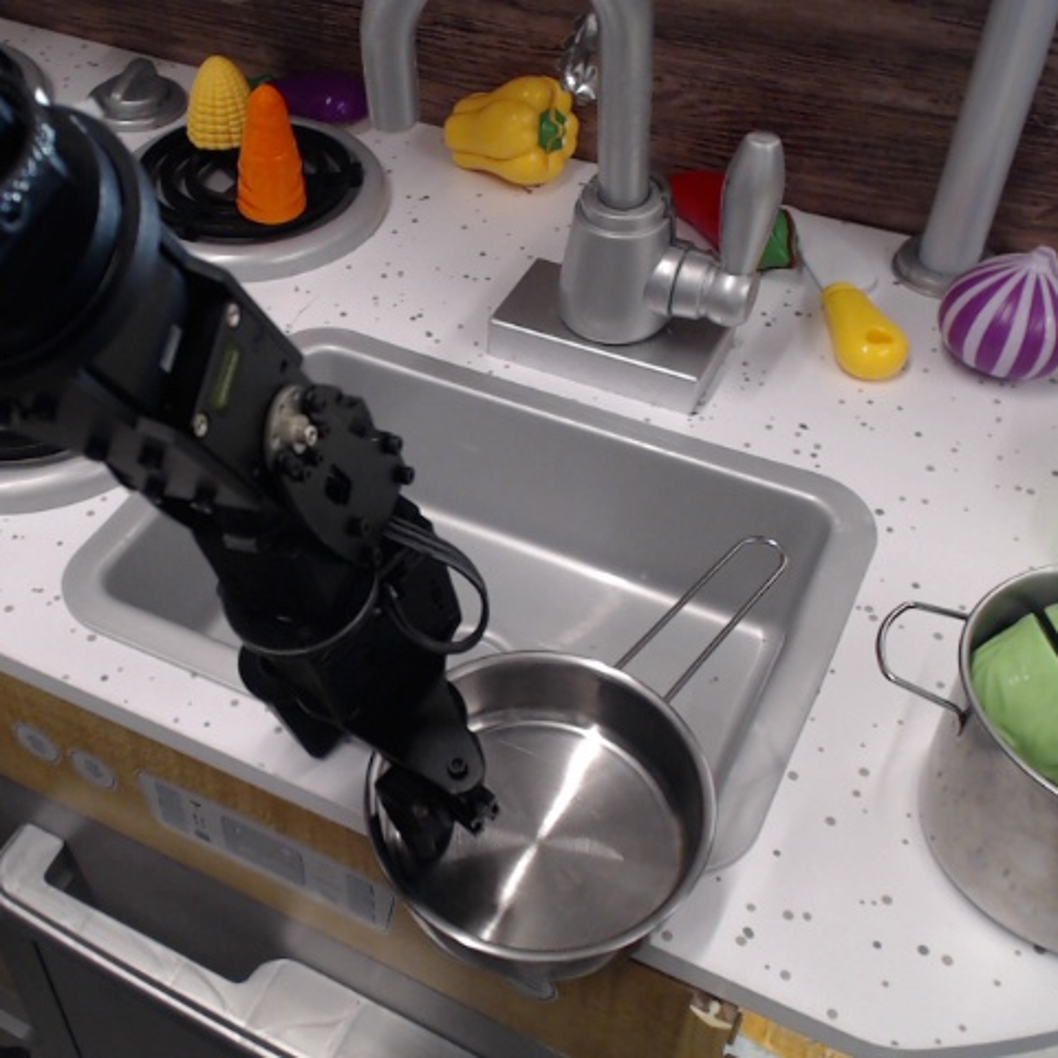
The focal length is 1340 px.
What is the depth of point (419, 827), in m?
0.36
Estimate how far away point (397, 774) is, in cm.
36.4
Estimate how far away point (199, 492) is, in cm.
27.2
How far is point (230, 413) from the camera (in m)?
0.25
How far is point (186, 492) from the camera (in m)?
0.28
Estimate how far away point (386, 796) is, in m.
0.36
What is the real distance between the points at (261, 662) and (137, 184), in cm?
20.8
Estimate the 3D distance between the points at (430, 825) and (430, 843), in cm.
1.2
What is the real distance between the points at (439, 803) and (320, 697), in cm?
4.5
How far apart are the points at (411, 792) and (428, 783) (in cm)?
0.6
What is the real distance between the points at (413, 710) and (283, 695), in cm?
5.7
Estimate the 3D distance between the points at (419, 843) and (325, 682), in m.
0.07
